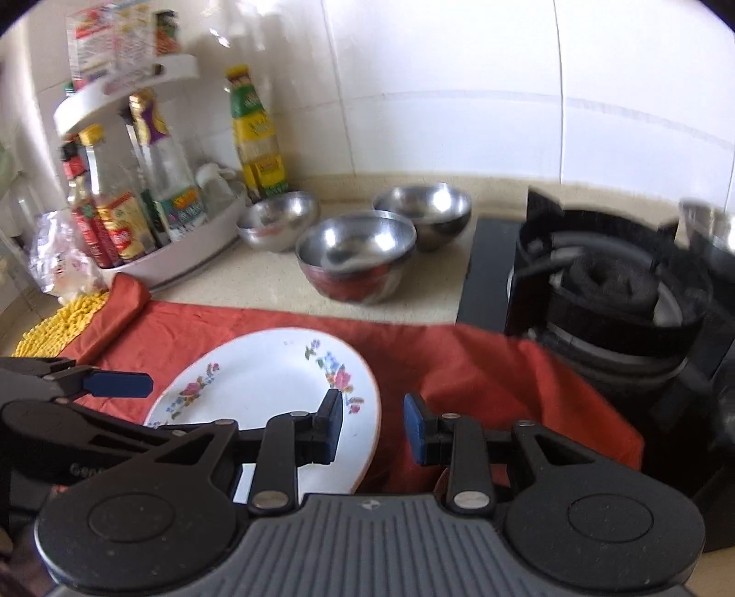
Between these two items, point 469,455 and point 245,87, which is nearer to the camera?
point 469,455

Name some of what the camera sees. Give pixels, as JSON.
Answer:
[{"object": "yellow mat", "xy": [65, 322]}]

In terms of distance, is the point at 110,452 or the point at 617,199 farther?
the point at 617,199

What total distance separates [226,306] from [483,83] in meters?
0.454

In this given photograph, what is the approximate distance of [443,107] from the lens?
0.423 metres

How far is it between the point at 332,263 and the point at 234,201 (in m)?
0.259

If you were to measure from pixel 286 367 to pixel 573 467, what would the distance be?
0.178m

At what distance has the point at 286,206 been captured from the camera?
1.531 ft

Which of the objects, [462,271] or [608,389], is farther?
[462,271]

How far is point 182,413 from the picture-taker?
0.218m

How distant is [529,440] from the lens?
77 millimetres

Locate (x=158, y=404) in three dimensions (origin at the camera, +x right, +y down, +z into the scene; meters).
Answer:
(-0.161, 0.065, 0.218)

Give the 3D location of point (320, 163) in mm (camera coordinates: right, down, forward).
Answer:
(-86, -268, 548)

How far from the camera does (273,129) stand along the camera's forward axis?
1.586 ft

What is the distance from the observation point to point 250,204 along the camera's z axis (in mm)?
536

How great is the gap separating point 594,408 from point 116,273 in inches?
22.01

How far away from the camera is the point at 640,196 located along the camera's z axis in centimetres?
38.2

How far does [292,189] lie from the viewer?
58.3 cm
